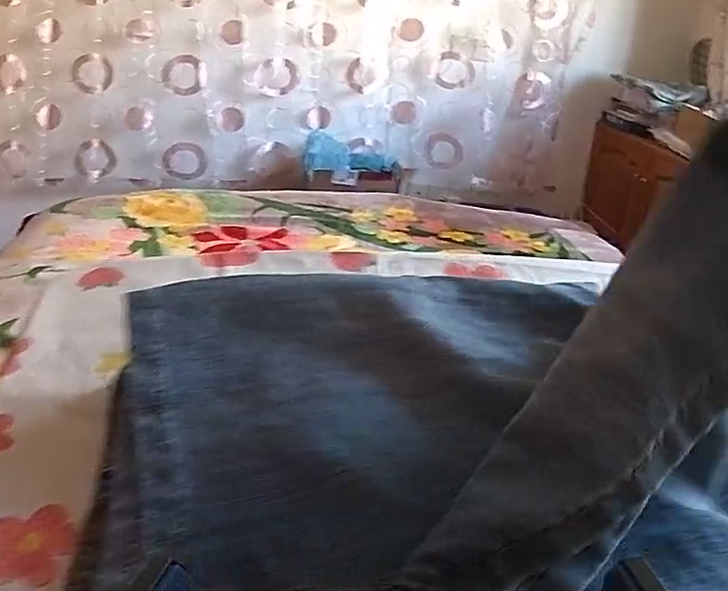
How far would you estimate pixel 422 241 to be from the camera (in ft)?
4.39

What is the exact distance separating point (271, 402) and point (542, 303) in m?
0.16

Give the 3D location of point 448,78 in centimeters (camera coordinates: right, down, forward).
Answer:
(30.9, -84.3, 218.9)

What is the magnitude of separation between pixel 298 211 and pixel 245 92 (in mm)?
880

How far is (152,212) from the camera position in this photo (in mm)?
1335

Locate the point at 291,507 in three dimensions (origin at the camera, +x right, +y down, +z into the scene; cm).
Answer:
(-2.6, 7.4, 20.2)

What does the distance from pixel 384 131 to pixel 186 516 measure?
2167 millimetres

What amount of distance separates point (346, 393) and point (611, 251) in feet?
4.71

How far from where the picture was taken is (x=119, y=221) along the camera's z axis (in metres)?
1.26

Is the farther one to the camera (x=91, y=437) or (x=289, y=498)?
(x=91, y=437)

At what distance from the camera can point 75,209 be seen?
1325 millimetres

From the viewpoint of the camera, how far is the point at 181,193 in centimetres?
147.7

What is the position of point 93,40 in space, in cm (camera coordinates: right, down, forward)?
(-95.5, -95.4, 185.8)

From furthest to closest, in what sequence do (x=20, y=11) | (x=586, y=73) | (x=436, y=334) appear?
1. (x=586, y=73)
2. (x=20, y=11)
3. (x=436, y=334)

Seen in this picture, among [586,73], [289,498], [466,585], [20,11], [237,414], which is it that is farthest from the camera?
[586,73]

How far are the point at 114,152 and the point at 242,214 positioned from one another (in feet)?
3.25

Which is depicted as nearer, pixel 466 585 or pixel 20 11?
pixel 466 585

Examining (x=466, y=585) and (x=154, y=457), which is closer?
(x=466, y=585)

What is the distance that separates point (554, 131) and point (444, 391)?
2.30 m

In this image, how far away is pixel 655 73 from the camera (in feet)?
7.46

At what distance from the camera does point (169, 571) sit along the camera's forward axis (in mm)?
102

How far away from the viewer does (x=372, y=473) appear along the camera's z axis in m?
0.22

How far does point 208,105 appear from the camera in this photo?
2064 mm
